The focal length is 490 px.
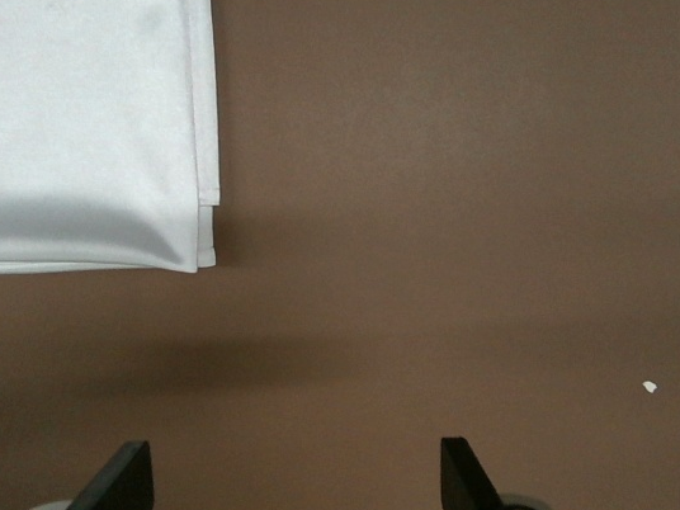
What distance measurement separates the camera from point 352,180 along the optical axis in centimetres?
31.1

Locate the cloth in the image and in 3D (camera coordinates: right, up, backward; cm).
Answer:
(48,113), at (-17.0, 8.3, -28.3)

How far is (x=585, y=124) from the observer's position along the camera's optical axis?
31.8 centimetres

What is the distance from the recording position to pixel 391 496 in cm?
34.6

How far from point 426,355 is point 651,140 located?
20.4 cm

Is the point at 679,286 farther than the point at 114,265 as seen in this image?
Yes

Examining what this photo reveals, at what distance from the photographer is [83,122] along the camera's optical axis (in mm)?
285

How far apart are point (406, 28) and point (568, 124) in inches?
4.74

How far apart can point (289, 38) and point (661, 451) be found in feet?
1.271

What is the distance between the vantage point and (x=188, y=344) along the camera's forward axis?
0.317 m

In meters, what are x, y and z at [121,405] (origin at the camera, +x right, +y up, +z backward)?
(-0.146, -0.100, -0.320)

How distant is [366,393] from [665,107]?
0.271 metres

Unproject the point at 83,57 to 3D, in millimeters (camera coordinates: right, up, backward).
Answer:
(-149, 114, -281)

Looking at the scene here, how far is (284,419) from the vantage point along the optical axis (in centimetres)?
33.1

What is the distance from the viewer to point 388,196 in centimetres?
31.5

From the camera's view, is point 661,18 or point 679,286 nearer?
point 661,18

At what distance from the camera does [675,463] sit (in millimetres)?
361

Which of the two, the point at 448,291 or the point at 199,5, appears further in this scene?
the point at 448,291
